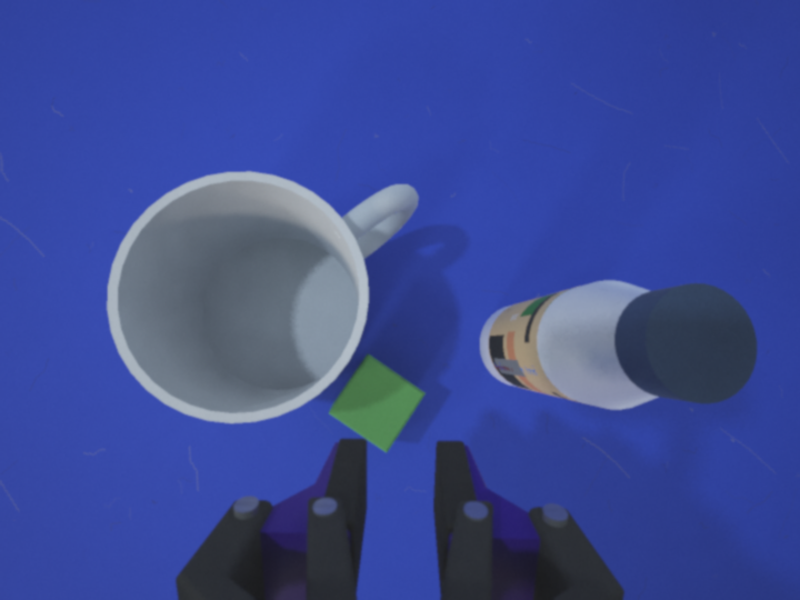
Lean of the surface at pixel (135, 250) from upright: 1 degree
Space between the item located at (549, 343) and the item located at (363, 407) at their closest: 3.7 cm
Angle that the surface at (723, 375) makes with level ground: 0 degrees
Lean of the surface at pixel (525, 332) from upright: 0 degrees
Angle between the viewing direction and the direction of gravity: 8 degrees
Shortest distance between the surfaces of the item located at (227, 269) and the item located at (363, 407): 0.6 cm
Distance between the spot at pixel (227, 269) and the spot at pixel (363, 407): 9.7 cm
